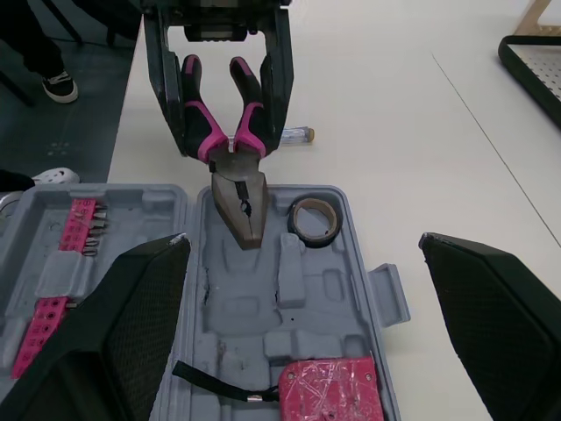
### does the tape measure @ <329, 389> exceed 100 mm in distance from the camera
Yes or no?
yes

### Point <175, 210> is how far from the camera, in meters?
That's 0.253 m.

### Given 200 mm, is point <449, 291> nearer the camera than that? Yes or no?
yes

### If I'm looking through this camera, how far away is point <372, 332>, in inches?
About 8.6 in from the camera.

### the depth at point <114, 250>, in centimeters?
24.6 cm or so.

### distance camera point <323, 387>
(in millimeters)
Approximately 194 mm.

